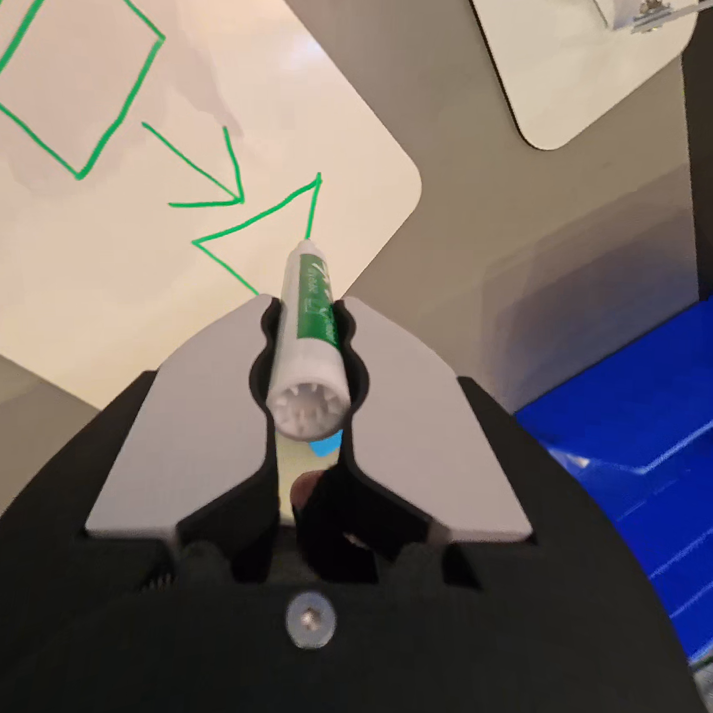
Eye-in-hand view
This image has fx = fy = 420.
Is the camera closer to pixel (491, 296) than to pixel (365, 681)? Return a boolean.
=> false
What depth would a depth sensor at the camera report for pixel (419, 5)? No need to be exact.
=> The depth of pixel (419, 5) is 23 cm.
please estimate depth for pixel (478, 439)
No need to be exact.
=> From the viewpoint of this photo, pixel (478, 439) is 8 cm away.
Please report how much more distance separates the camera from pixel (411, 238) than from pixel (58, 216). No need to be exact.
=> Along the optical axis, pixel (411, 238) is offset behind pixel (58, 216) by 9 cm.
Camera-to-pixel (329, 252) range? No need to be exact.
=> Pixel (329, 252) sits 25 cm from the camera.
